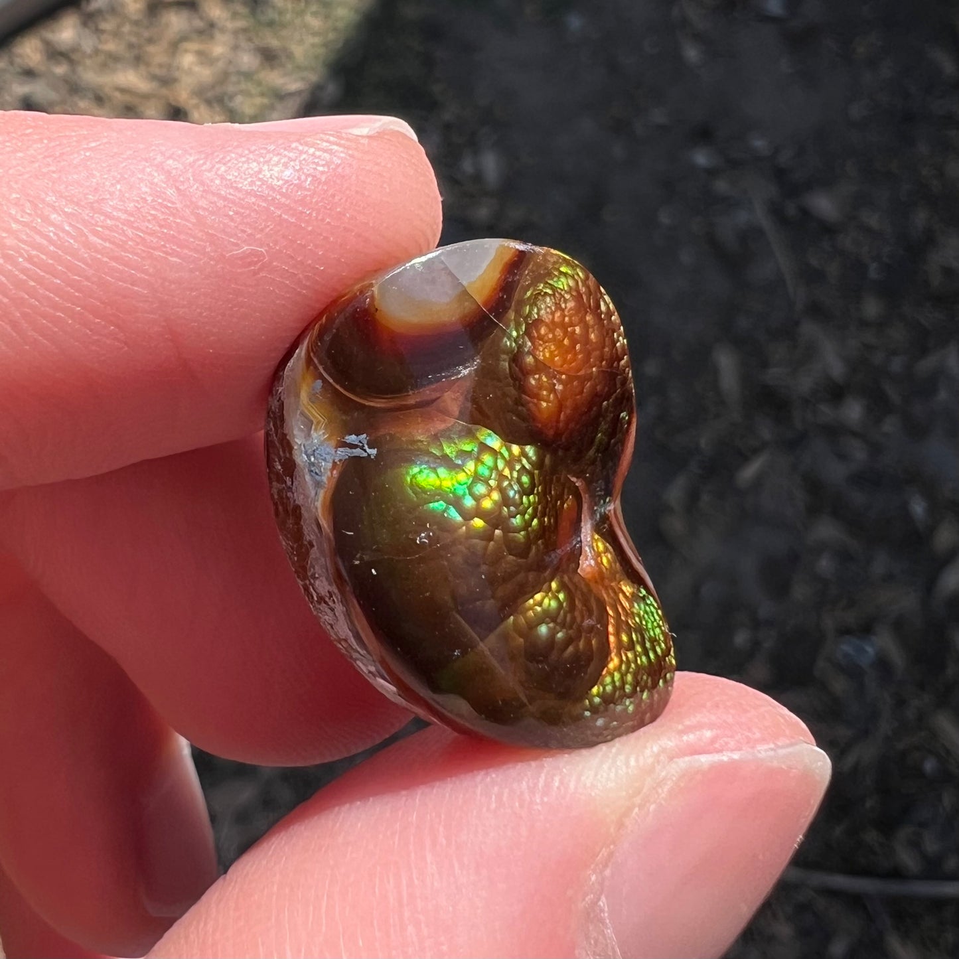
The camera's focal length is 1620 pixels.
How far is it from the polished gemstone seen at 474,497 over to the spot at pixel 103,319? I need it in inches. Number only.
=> 0.8
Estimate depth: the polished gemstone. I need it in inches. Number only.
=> 3.0
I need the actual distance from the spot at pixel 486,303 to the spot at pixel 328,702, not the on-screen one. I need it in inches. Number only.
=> 1.2
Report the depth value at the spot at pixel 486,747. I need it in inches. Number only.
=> 3.1
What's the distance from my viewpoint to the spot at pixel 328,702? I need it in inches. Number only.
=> 3.8
